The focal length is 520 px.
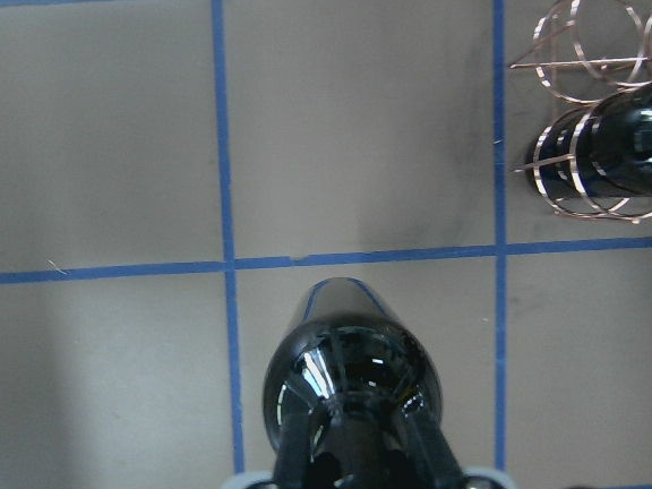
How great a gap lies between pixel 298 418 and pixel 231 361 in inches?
13.50

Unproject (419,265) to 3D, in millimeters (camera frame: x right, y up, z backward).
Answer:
(85, -19, -476)

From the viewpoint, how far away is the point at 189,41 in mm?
454

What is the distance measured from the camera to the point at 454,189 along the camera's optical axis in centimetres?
47.0

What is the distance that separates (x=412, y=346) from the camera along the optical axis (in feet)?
0.695

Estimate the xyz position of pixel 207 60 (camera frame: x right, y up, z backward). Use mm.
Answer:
(-103, 160, -456)

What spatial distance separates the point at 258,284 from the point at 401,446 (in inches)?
13.62

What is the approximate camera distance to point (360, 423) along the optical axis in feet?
0.491

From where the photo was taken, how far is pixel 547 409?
19.29 inches

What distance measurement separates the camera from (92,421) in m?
0.482

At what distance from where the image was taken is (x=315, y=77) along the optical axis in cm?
45.9

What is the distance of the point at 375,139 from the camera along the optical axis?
46.5 cm

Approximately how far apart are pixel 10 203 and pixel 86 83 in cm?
12.7

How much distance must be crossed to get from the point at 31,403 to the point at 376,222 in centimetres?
35.9

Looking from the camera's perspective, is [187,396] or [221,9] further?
[187,396]

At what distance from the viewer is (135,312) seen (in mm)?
474

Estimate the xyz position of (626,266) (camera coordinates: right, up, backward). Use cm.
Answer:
(27.6, -2.0, -48.0)

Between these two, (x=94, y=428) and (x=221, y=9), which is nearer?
(x=221, y=9)

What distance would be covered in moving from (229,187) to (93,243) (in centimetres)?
13.2

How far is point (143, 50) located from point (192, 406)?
0.322m
